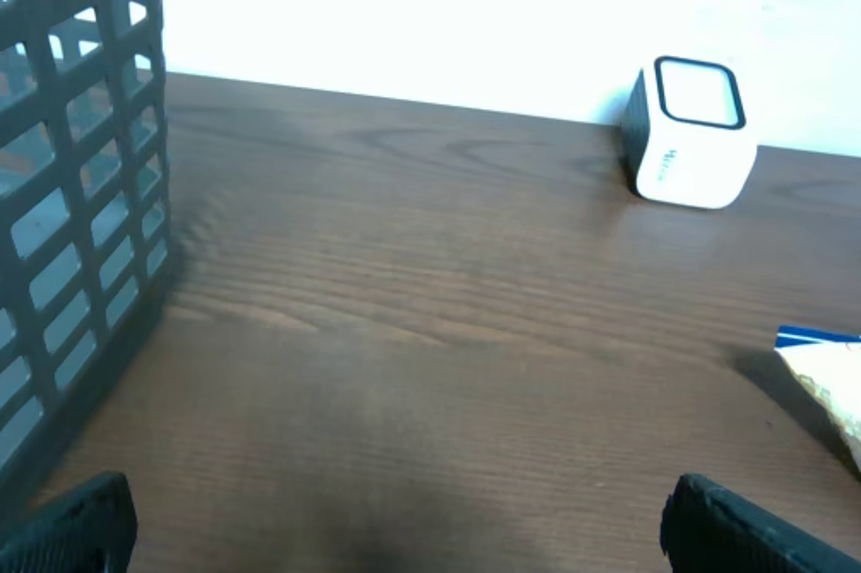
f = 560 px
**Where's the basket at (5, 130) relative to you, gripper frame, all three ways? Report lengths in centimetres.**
The three-part move needed to put the fingertips on the basket at (5, 130) is 10.7 cm to the left, 5.0 cm up and 8.7 cm forward.

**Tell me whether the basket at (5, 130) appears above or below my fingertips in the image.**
In the image, the basket at (5, 130) is above the fingertips.

